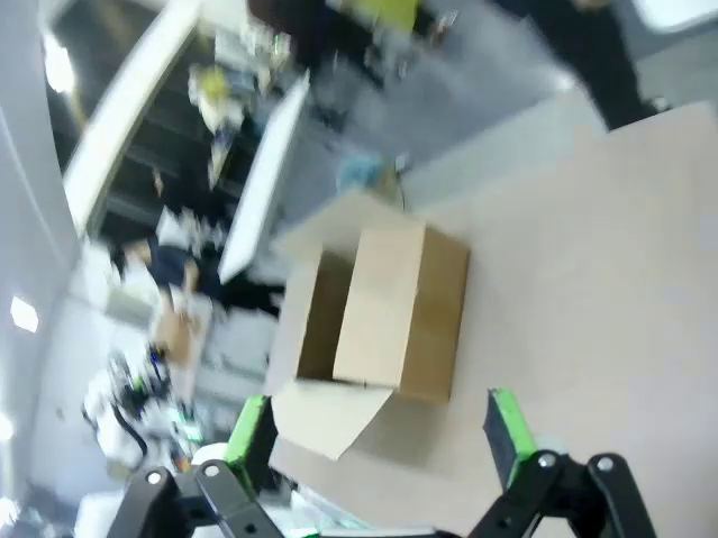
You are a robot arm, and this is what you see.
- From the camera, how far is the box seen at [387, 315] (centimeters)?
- 60 cm or so.
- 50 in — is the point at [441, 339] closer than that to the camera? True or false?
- true
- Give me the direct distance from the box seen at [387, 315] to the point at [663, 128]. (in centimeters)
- About 47 cm.
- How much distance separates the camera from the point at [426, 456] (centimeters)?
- 63 cm, roughly.
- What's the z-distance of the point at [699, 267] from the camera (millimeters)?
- I'd say 321 mm.
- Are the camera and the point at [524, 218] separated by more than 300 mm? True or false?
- true
